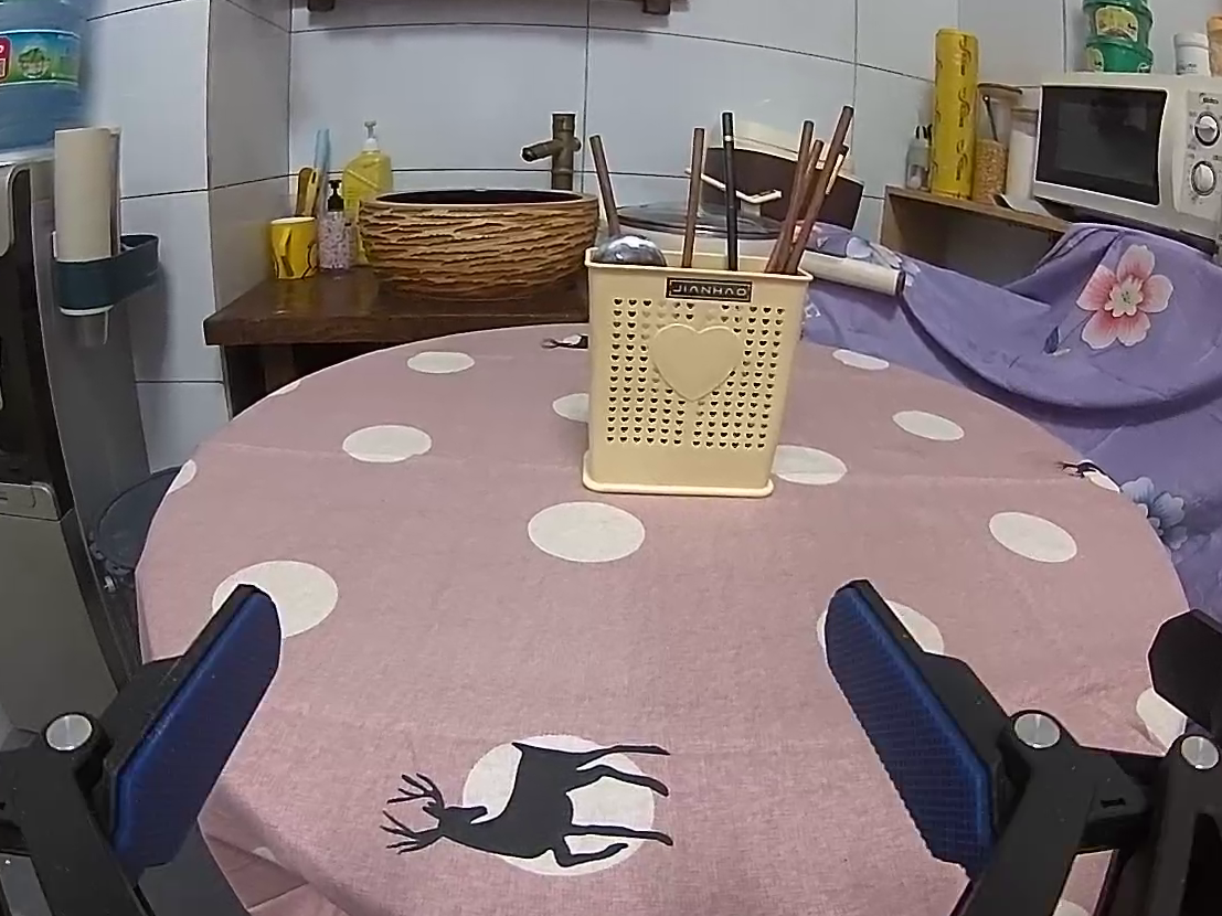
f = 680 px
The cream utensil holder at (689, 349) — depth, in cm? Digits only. 41.8
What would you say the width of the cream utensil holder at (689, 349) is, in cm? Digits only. 13.1
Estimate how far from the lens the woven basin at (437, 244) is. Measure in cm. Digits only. 91.7
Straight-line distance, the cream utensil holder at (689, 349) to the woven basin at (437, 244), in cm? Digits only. 58.2
